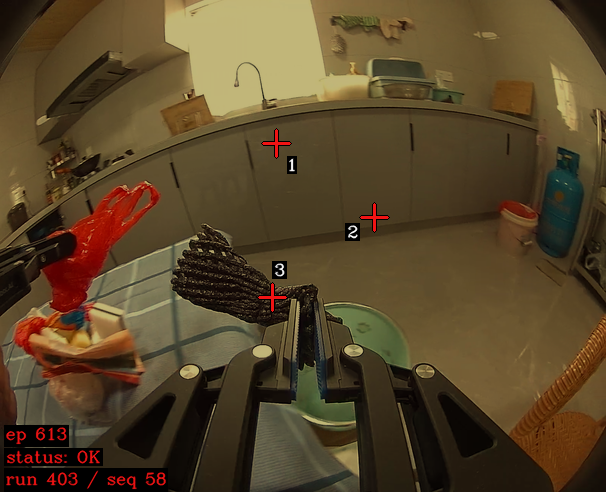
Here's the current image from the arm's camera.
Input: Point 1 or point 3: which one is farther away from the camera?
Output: point 1
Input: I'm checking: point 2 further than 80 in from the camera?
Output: No.
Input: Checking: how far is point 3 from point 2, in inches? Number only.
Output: 47.8
